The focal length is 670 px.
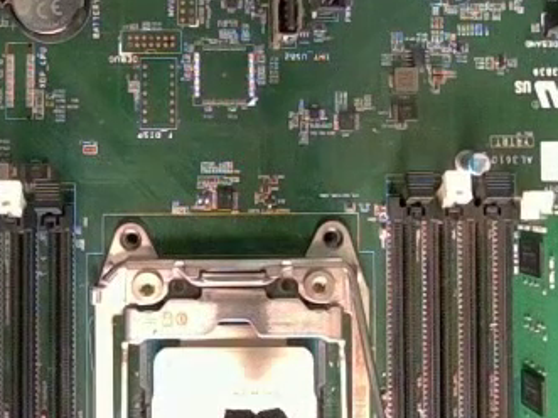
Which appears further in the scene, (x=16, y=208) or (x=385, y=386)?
(x=385, y=386)

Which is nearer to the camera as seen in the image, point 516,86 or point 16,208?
point 16,208

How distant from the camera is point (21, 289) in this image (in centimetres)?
17.7

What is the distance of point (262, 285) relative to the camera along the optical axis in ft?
0.600

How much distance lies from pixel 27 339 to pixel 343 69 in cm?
11.4

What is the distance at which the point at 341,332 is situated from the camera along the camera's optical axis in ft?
0.606

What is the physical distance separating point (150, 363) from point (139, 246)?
31mm

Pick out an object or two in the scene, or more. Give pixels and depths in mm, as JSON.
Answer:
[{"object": "cpu cover", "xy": [118, 354], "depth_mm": 182}, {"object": "green memory module", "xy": [543, 371], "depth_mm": 174}]

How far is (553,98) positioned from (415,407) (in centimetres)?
9.5

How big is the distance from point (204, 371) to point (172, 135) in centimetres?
6.4

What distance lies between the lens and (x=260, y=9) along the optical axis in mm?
185

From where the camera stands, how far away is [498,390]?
0.193 metres

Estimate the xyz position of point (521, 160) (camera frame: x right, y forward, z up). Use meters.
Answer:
(0.068, 0.195, 0.014)

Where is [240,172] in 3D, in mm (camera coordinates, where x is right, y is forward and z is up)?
(-11, 186, 10)

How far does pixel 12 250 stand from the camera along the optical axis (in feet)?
0.576

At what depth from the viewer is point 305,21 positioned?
184mm

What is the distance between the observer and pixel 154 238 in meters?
0.184
